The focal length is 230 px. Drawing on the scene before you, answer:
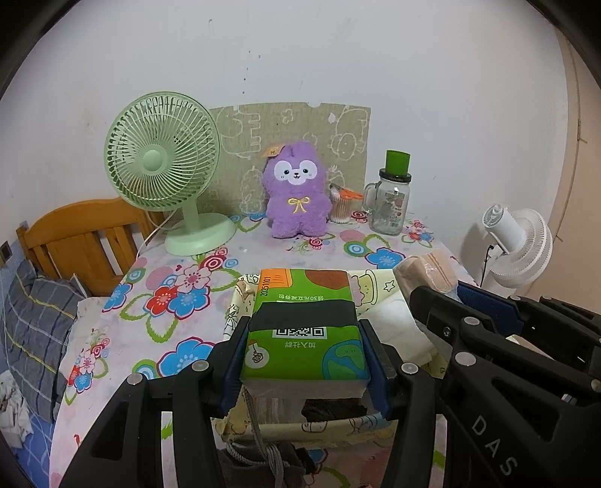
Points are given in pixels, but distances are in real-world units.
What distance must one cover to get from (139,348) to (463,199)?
2.948 feet

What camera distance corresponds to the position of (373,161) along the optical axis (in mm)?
533

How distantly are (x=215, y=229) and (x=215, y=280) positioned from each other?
0.475ft

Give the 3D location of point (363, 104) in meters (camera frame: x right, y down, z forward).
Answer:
(0.146, -0.378, 0.445)

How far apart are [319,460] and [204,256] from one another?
0.396m

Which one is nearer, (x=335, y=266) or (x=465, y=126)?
(x=335, y=266)

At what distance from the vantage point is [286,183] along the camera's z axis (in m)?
0.449

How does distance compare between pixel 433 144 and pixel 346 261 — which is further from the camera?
pixel 433 144

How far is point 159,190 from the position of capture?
1.023 ft

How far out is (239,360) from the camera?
0.084m

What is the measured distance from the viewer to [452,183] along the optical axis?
0.572 meters

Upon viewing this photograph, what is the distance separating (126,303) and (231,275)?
0.204 m

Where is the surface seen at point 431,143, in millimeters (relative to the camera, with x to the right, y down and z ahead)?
(355, -326, 504)

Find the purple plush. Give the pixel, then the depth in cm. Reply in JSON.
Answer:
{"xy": [295, 195], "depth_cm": 44.8}

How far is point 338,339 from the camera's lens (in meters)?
0.094

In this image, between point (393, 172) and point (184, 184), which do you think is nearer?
point (184, 184)

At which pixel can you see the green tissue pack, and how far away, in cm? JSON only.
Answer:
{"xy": [304, 327], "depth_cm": 9.9}

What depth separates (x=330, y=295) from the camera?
0.386ft

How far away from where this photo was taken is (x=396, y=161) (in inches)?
16.11

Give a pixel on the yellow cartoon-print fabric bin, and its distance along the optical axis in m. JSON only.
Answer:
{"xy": [240, 297], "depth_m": 0.209}
